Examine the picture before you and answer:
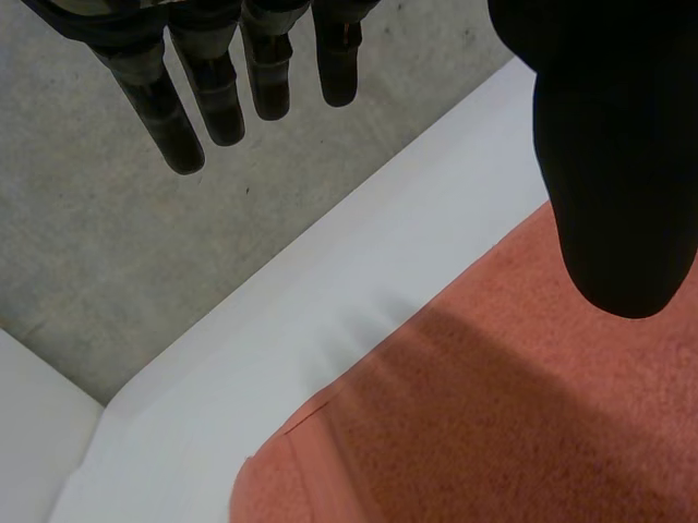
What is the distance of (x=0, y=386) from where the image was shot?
474mm

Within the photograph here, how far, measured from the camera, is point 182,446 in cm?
34.6

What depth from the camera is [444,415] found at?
204 mm

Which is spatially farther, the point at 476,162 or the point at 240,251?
the point at 240,251

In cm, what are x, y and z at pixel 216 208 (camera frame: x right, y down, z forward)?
(-19.0, -8.1, 60.9)

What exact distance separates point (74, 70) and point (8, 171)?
0.150 m

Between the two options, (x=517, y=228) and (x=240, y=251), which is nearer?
(x=517, y=228)

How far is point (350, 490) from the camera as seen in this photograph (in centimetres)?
20.5

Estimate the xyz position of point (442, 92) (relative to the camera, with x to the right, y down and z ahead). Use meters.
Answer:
(0.146, -0.275, 0.676)

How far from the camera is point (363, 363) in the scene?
27.7 centimetres

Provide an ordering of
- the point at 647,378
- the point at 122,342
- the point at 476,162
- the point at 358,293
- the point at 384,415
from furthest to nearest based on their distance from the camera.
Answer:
the point at 122,342 → the point at 476,162 → the point at 358,293 → the point at 384,415 → the point at 647,378

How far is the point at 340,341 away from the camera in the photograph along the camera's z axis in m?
0.315

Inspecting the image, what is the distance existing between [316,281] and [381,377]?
198 mm

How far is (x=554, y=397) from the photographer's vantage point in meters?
0.175

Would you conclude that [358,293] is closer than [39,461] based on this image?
Yes

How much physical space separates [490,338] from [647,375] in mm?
76

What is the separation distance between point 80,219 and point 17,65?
0.189 metres

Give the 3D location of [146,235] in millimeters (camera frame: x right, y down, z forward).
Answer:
(-280, -40, 588)

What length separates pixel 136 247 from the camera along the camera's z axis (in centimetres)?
58.8

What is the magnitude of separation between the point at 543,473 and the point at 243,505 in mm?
170

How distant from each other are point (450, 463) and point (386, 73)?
59.3cm

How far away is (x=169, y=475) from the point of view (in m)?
0.323

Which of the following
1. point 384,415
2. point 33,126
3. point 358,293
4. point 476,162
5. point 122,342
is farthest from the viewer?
point 122,342
